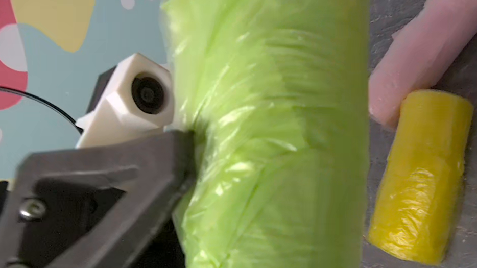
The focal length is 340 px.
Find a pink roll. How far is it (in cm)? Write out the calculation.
Position in the image: (434, 36)
Endpoints: (404, 26), (450, 64)
Apparent size = √((450 - 404)² + (64 - 26)²) = 60 px
Physical size ≈ 5.3 cm
Depth = focal length × physical size / apparent size = 340 × 5.3 / 60 = 30.0 cm
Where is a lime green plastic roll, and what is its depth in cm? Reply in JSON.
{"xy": [267, 19], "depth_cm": 7.6}
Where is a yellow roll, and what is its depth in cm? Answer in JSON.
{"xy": [424, 170], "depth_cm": 27.9}
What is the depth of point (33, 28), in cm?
45.7
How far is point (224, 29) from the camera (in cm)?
8.0
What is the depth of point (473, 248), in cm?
27.5
